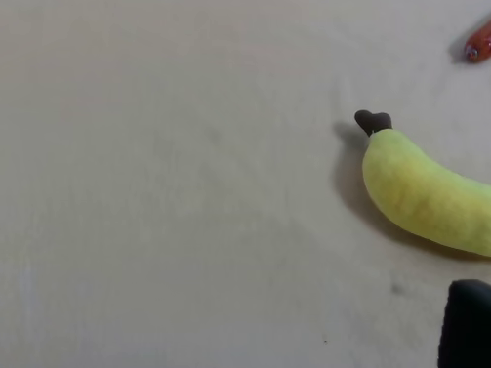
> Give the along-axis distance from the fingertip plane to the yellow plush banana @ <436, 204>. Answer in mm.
254 millimetres.
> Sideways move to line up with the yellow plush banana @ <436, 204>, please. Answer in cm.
16.2 centimetres to the right.
